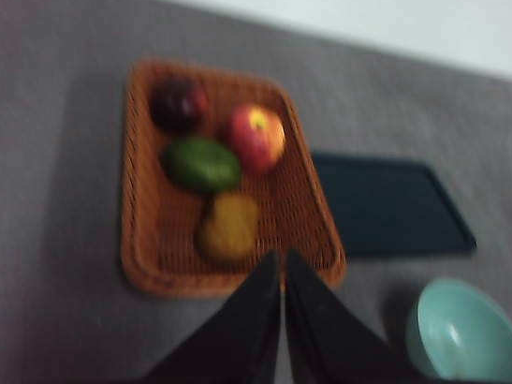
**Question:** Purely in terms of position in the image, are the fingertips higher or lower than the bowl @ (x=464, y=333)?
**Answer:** higher

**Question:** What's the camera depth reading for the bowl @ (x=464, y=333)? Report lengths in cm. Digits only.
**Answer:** 45.1

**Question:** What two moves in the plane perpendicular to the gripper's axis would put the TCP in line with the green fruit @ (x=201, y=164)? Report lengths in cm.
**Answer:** 8.1 to the left, 7.9 down

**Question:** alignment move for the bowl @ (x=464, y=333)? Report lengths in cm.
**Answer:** 19.0 to the right, 25.9 down

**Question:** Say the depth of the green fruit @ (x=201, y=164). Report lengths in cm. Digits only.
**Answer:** 41.8

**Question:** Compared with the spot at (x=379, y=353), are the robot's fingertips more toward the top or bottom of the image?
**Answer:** top

